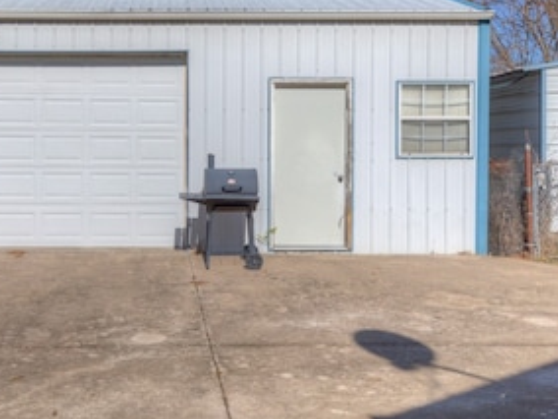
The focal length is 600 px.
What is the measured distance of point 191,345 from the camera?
4.50 meters

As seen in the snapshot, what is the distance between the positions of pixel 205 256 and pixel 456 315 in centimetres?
302

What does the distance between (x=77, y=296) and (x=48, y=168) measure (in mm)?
2551

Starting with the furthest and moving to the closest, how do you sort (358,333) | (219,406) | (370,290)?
(370,290)
(358,333)
(219,406)

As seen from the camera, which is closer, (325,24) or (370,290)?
(370,290)

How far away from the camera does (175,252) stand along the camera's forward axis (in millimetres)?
7736

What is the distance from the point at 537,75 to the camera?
28.5 ft

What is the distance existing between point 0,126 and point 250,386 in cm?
541

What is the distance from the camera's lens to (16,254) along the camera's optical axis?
7.34 meters

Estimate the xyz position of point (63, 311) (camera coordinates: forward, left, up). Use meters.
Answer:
(5.15, 1.88, -0.89)

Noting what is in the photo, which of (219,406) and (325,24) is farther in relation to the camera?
(325,24)

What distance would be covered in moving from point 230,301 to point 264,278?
1044mm

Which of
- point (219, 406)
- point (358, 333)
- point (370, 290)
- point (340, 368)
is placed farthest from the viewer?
point (370, 290)

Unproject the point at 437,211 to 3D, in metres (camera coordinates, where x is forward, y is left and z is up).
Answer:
(8.12, -1.96, 0.02)

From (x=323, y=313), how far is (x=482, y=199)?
364 centimetres

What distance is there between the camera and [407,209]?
8.06 meters

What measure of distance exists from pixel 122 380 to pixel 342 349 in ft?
5.30

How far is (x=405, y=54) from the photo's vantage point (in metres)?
7.82

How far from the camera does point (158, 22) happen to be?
291 inches

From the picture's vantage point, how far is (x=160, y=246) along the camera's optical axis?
7.88 metres

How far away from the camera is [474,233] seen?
8.24 meters

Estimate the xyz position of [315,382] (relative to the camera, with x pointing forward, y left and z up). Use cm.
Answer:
(393, -19, -104)

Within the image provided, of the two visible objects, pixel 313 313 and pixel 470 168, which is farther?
pixel 470 168
